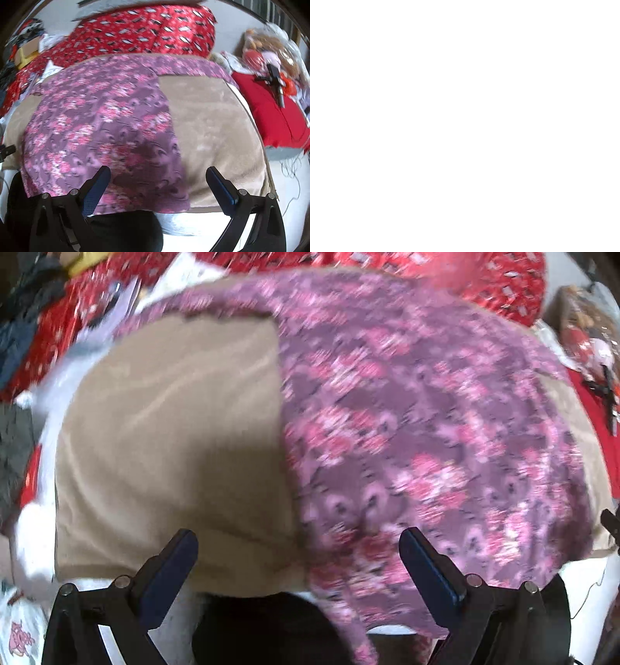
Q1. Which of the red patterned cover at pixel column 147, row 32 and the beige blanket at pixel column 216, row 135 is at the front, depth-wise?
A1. the beige blanket

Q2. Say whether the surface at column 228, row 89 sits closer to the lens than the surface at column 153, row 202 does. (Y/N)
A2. N

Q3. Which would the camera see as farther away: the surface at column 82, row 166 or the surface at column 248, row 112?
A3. the surface at column 248, row 112

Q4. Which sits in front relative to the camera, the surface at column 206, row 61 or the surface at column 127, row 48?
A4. the surface at column 206, row 61

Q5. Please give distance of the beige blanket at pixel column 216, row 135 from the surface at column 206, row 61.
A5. approximately 35.9 centimeters

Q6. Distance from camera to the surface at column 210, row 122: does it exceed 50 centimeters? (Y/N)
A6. N

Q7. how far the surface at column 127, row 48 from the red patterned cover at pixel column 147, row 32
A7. approximately 12.9 centimeters

